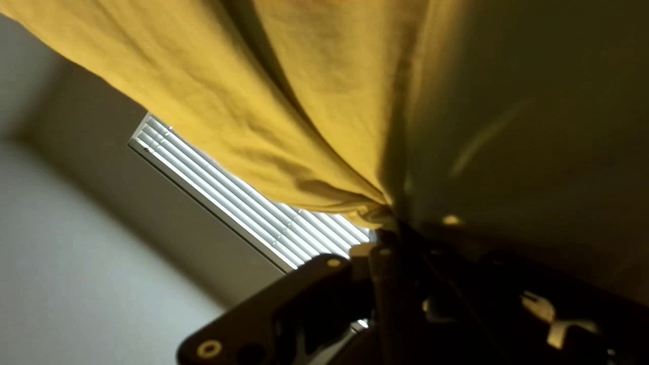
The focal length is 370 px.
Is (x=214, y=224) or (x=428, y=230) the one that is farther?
(x=214, y=224)

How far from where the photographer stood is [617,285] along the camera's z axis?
0.389ft

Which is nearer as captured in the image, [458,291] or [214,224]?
[458,291]

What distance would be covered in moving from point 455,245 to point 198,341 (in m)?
0.091

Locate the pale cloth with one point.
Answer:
(303, 101)

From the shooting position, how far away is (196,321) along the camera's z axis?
1.533m

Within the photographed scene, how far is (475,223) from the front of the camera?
12.7cm

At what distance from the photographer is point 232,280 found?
1.687m

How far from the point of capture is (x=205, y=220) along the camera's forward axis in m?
1.683

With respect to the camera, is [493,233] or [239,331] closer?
[239,331]

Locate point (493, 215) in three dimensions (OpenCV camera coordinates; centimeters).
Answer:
(5.6, 1.0, 12.4)

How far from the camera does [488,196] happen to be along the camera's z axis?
122 mm

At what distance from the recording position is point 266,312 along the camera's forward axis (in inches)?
3.78

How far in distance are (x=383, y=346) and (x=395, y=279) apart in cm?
2.9

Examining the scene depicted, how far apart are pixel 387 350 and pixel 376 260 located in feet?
0.157

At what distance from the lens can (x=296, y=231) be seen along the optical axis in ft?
5.253

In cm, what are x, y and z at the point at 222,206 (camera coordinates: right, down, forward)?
(-45.7, 9.7, 164.3)

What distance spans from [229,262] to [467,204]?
1666mm
